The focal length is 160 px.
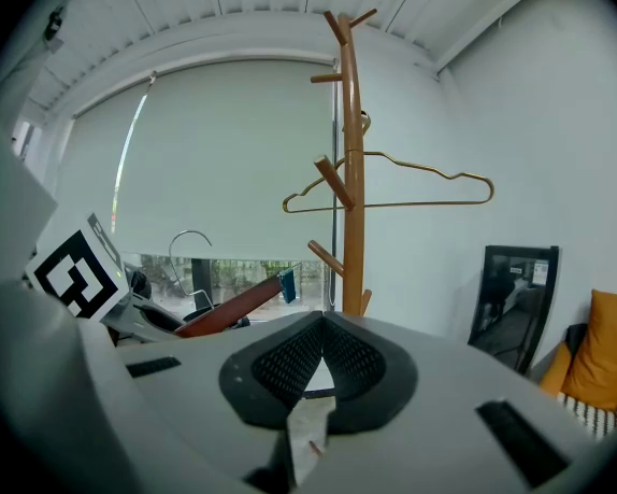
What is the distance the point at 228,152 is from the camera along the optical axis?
36.24 inches

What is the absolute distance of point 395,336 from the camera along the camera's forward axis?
7.2 centimetres

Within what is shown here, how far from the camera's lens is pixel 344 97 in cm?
22.4

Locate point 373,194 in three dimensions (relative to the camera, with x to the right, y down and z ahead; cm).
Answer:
(35.0, -28.3, 80.5)

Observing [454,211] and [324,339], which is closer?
[324,339]

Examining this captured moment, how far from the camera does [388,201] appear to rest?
0.82m

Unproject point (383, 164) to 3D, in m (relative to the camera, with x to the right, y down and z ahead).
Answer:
(0.424, -0.473, 0.800)

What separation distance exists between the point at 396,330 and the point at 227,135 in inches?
51.29

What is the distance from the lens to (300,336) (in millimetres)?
84

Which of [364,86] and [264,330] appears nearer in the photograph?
[264,330]

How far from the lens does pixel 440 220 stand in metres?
0.87

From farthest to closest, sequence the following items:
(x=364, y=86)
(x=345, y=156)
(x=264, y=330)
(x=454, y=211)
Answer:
(x=454, y=211)
(x=364, y=86)
(x=345, y=156)
(x=264, y=330)

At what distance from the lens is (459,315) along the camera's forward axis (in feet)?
3.07

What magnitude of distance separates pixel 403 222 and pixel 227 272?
1230 mm

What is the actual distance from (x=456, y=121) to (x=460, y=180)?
59.9cm

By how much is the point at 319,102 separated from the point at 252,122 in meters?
0.53

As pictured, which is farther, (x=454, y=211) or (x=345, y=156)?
(x=454, y=211)

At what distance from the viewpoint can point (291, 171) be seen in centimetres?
97.6

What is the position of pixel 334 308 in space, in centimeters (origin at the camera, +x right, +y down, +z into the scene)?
(17.5, 42.2, 107.3)

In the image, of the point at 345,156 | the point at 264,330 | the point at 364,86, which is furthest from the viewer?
the point at 364,86

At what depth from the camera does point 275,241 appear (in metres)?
1.00

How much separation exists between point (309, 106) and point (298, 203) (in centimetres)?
76.2

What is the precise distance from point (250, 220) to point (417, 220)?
3.362 feet
